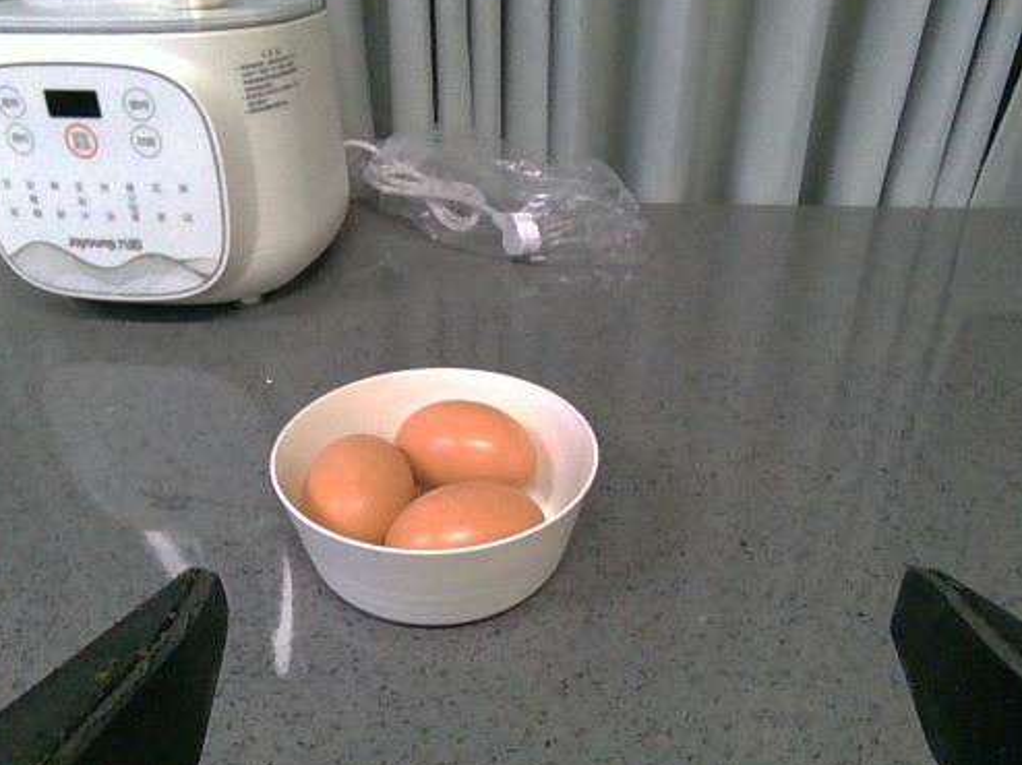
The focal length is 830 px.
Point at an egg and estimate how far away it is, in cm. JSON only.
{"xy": [468, 511], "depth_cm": 27.6}
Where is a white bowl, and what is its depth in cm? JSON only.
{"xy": [400, 584], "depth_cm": 26.5}
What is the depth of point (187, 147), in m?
0.437
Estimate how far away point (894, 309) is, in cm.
52.0
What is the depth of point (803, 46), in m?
0.650
